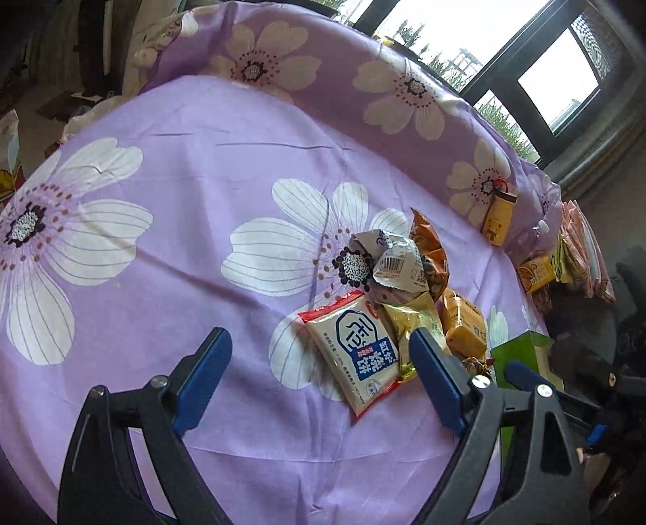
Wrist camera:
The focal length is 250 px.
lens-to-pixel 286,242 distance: 21 centimetres
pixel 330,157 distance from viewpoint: 32 centimetres
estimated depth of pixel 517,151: 100 centimetres
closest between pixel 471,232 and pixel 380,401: Pixel 380,401
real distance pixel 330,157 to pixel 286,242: 17 centimetres
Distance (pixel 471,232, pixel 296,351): 47 centimetres
